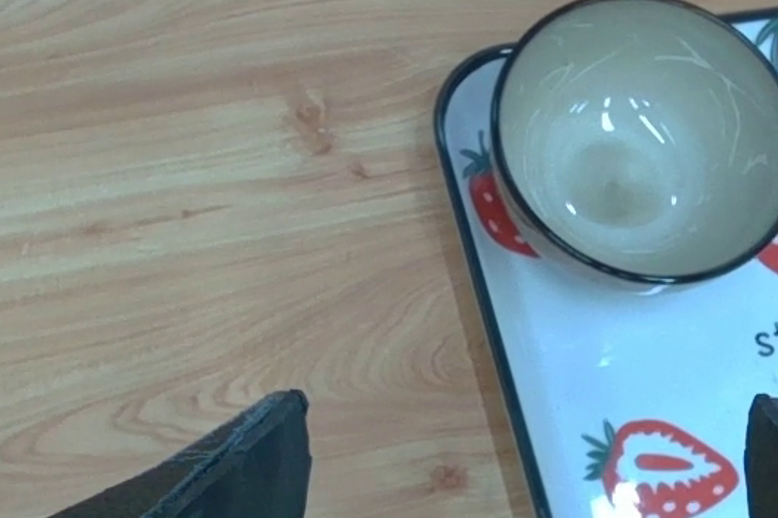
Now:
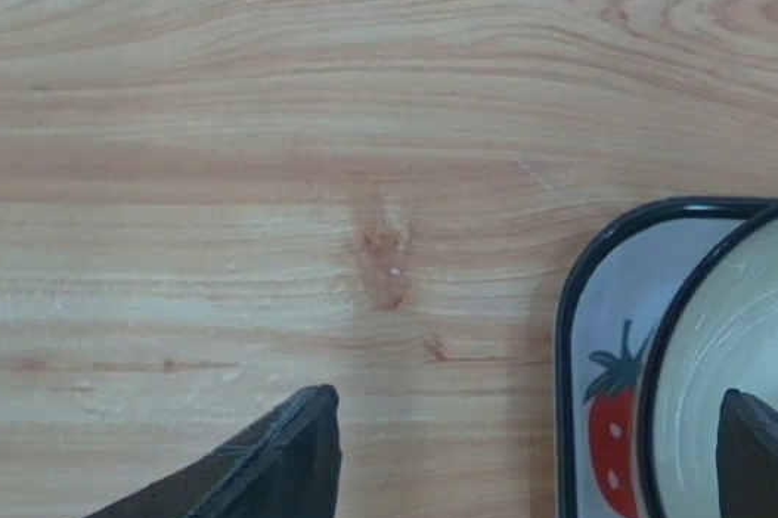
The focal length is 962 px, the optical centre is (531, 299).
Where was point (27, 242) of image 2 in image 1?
[71, 155]
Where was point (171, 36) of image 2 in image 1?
[134, 9]
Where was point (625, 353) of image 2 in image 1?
[483, 149]
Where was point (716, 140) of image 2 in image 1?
[513, 14]
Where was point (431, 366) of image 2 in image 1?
[360, 183]
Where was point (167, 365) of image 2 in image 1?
[185, 213]
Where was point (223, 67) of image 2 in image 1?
[175, 23]
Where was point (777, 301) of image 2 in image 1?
[565, 84]
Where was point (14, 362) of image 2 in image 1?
[82, 230]
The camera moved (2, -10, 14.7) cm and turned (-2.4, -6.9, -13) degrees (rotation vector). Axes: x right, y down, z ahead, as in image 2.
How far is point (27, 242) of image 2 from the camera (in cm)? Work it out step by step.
Match in image 1: (71, 155)
Lens distortion: small
With the camera's turn undone = (71, 155) rotated by (2.4, 6.9, 13) degrees = (248, 38)
Shift in x = 248 - 27 = 221 px
Pixels from centre = 248 - 531 = -283 px
Depth = (focal length * move right - pixels from centre * move ahead) / shift = (962 * 2 - (-283) * 14.7) / 221 = (1924 - (-4160.1)) / 221 = 6084.1 / 221 = 27.5 cm
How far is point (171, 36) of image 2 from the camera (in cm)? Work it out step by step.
Match in image 1: (134, 9)
Lens distortion: small
With the camera's turn undone = (134, 9) rotated by (2.4, 6.9, 13) degrees = (335, -91)
Shift in x = 335 - 171 = 164 px
Pixels from centre = 335 - 531 = -196 px
Depth = (focal length * move right - pixels from centre * move ahead) / shift = (962 * 2 - (-196) * 14.7) / 164 = (1924 - (-2881.2)) / 164 = 4805.2 / 164 = 29.3 cm
